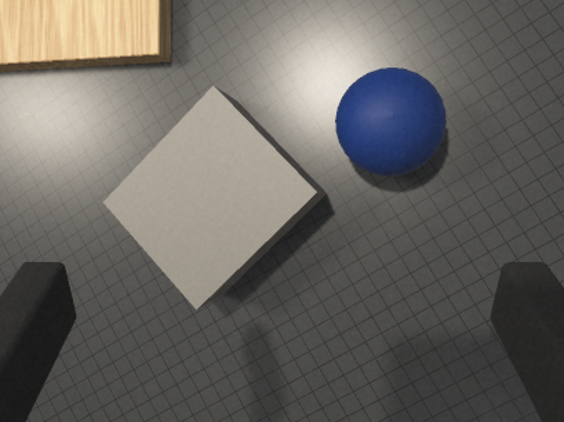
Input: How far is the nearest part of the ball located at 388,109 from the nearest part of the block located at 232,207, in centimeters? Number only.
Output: 1.8
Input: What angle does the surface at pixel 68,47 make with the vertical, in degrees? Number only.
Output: 90
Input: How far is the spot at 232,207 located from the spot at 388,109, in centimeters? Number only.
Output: 7.1
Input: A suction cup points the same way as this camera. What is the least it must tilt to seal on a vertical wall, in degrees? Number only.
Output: 79
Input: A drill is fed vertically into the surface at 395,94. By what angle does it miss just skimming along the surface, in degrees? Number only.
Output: 69
